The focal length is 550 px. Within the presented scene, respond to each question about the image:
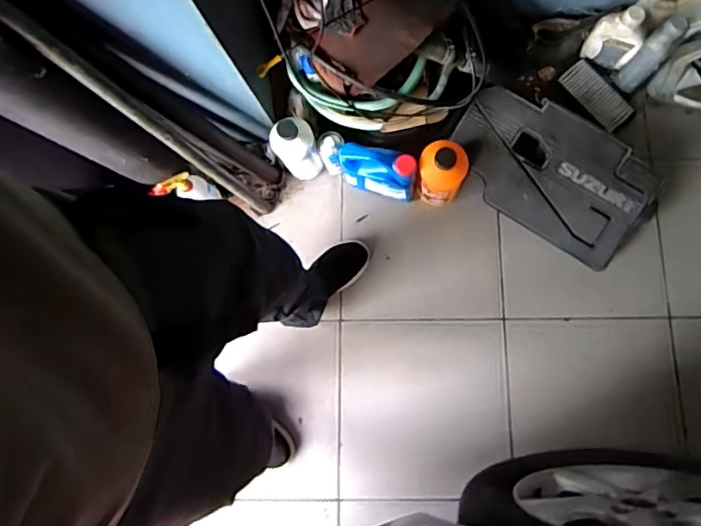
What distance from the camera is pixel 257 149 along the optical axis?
1462 millimetres

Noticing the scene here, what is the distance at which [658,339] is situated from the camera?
1.300 metres

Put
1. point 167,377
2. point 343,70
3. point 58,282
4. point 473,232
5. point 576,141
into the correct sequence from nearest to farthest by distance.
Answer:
point 58,282, point 167,377, point 343,70, point 576,141, point 473,232

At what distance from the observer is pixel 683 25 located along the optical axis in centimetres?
111.2

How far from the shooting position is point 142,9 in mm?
827

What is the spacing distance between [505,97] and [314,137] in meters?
0.474

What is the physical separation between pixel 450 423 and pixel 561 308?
38.7 centimetres

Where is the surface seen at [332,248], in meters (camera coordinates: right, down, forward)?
(-0.039, -0.046, 1.409)

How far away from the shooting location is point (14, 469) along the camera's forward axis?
0.922 feet

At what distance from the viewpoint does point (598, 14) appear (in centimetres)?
128.7

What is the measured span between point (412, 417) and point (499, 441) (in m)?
0.211

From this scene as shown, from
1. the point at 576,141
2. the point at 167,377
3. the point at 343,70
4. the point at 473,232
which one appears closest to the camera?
the point at 167,377

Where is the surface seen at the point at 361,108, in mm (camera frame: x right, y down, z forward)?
(26, -338, 1142)

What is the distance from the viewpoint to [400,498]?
4.542ft

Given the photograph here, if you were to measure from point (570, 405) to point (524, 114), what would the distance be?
70.6 centimetres

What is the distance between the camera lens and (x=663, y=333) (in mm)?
1297

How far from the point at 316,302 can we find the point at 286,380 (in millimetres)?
208

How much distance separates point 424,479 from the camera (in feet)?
4.519

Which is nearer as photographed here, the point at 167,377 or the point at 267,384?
the point at 167,377

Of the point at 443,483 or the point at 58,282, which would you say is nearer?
the point at 58,282

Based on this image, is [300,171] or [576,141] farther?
[300,171]

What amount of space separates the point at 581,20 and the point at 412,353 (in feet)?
3.138

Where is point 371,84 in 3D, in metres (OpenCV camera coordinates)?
(0.047, -0.374, 1.095)
